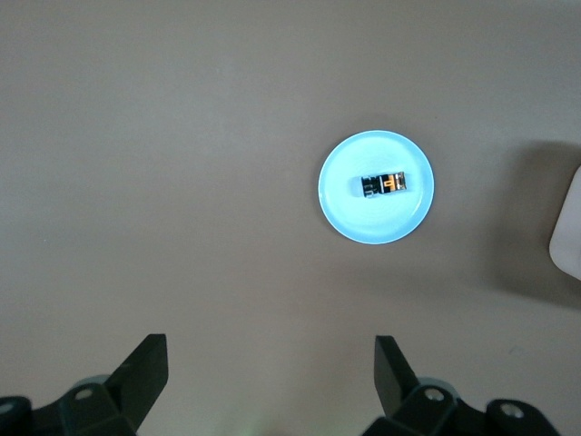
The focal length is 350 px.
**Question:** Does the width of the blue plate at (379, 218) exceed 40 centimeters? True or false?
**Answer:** false

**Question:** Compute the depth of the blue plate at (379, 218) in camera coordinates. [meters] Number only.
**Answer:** 0.591

